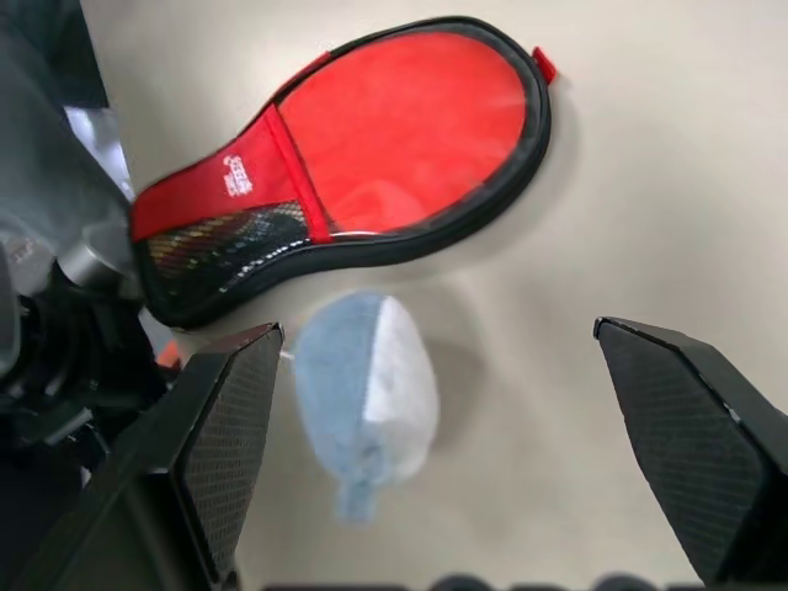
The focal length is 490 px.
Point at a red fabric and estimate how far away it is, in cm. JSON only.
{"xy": [400, 126], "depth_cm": 28.9}
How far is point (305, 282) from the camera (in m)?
0.283
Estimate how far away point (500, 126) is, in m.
0.273
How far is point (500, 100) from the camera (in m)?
0.279
